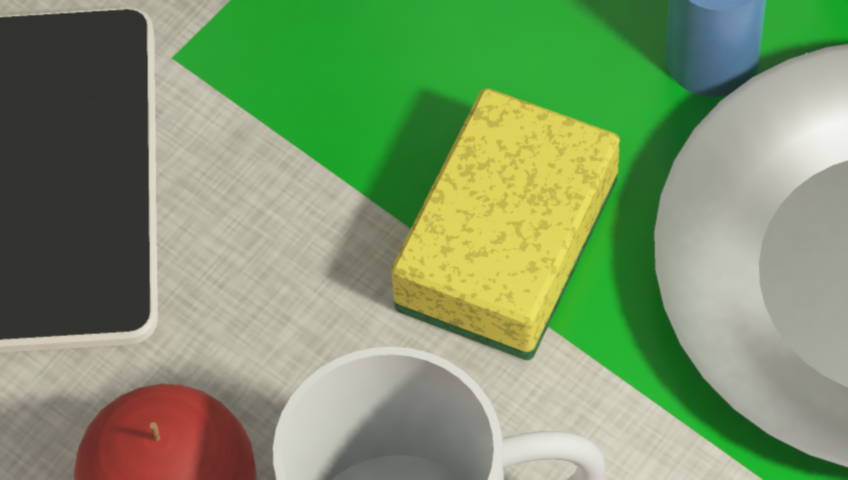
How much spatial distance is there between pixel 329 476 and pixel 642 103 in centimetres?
20.4

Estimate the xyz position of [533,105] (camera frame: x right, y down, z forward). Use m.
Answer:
(0.042, -0.052, 1.176)

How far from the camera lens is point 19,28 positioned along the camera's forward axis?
1.230m

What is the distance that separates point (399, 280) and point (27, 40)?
0.195m

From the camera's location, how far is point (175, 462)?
107.7cm

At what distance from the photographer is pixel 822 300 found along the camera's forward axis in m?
1.162

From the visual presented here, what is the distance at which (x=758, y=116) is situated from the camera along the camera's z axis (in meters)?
1.187

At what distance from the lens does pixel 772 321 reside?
1159 millimetres

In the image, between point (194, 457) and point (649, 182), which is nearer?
point (194, 457)

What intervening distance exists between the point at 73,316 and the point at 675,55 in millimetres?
256

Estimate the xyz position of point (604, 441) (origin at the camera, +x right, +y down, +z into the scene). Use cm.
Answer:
(6.7, 7.5, 114.1)

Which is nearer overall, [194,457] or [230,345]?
[194,457]

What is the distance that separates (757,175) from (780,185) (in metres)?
0.010

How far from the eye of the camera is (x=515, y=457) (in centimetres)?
105.8

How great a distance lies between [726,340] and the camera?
1143 mm

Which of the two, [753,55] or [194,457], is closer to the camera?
[194,457]

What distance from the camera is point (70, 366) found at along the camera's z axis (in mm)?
1163
